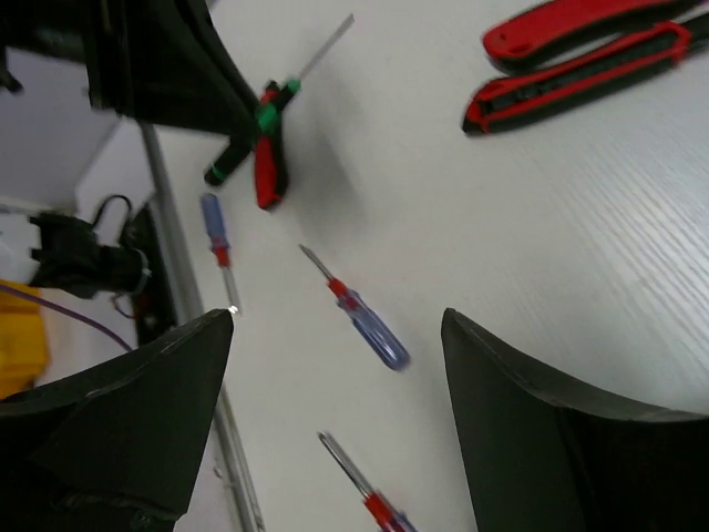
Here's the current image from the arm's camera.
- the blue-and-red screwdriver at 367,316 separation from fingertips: 22.6 centimetres
